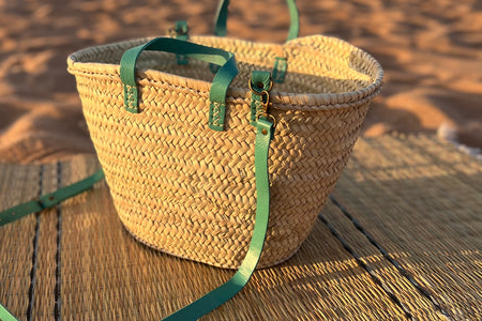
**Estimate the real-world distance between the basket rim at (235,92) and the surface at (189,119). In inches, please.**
2.5

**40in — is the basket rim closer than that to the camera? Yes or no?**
yes

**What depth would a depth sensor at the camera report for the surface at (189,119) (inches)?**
32.1

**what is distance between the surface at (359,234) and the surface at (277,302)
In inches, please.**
7.1

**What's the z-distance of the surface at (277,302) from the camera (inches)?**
32.8

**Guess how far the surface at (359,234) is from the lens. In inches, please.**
38.0

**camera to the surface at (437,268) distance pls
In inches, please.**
35.0

